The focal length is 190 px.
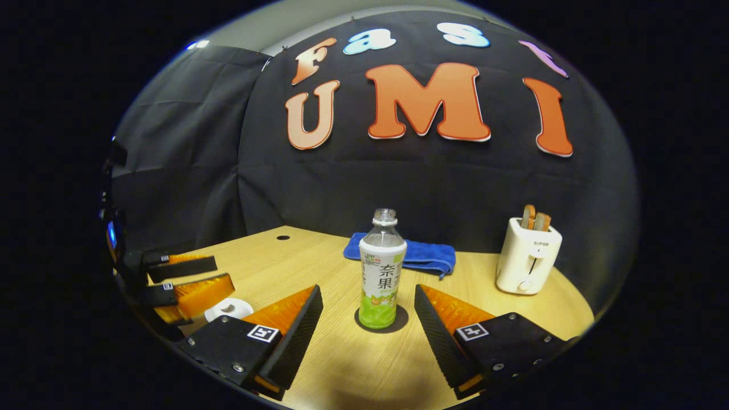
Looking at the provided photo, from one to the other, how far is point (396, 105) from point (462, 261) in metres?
0.519

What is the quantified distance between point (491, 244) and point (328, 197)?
1.799 ft

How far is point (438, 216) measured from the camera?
477mm

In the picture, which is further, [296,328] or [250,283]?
[250,283]

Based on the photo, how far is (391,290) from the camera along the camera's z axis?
0.673 feet

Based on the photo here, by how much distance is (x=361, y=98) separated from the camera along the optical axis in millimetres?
469

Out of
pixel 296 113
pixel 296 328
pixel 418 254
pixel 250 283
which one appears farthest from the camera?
pixel 296 113

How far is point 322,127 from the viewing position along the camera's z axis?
55.8 centimetres

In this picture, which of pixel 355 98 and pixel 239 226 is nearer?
pixel 355 98

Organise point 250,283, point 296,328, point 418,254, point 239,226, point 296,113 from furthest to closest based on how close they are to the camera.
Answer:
point 239,226
point 296,113
point 418,254
point 250,283
point 296,328

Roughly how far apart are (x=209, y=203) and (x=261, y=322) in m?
0.976

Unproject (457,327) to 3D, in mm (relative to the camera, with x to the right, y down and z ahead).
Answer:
(51, 75, 74)

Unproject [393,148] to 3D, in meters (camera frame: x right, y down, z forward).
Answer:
(0.073, -0.193, 0.476)

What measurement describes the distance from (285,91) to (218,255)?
0.771 m

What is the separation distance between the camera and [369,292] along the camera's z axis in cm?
20.7

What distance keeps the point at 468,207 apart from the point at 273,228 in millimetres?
779

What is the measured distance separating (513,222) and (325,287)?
44.9 centimetres

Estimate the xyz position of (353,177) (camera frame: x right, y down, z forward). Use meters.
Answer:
(-0.041, -0.116, 0.561)

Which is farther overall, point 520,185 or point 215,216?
point 215,216

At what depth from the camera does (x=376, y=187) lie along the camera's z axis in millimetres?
534

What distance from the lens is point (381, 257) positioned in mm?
185

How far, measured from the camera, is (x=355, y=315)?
0.257m

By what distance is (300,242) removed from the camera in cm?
58.0
